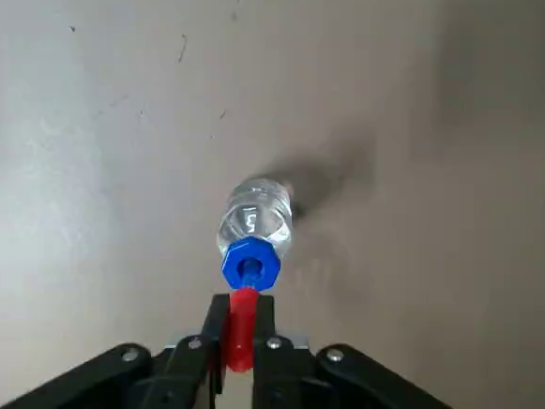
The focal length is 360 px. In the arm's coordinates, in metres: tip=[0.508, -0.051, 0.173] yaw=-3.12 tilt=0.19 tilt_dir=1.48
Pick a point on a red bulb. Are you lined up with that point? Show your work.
Red bulb: pixel (242, 329)
Where the gripper would land: (253, 242)
Gap right in the image ~ 0.001 m
Gap up in the image ~ 0.008 m (as if seen from straight overhead; perspective puts the point's pixel below the landing spot)
Image right, in the arm's axes = (cos(yaw), sin(yaw)) = (cos(-3.12), sin(-3.12)) = (-1.000, -0.022)
Image up, in the arm's axes = (-sin(yaw), cos(yaw)) = (0.022, -1.000)
Move = gap right * image right + gap up * image up = 0.001 * (-1.000, -0.022) + 0.008 * (0.022, -1.000) = (-0.001, -0.008) m
Target = tip + move = (0.508, -0.051) + (-0.001, -0.008) = (0.507, -0.059) m
Length of the move = sqrt((-0.001)**2 + (-0.008)**2) = 0.008 m
Lined up (within 0.02 m)? 0.008 < 0.02, so yes
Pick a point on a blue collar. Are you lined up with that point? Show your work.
Blue collar: pixel (249, 263)
Where the gripper would land: (253, 242)
Gap right in the image ~ -0.002 m
Gap up in the image ~ -0.016 m
Image right, in the arm's axes = (cos(yaw), sin(yaw)) = (cos(-3.12), sin(-3.12)) = (-1.000, -0.022)
Image up, in the arm's axes = (-sin(yaw), cos(yaw)) = (0.022, -1.000)
Move = gap right * image right + gap up * image up = -0.002 * (-1.000, -0.022) + (-0.016) * (0.022, -1.000) = (0.002, 0.016) m
Target = tip + move = (0.508, -0.051) + (0.002, 0.016) = (0.510, -0.035) m
Length of the move = sqrt(0.002**2 + 0.016**2) = 0.016 m
Lined up (within 0.02 m)? 0.016 < 0.02, so yes
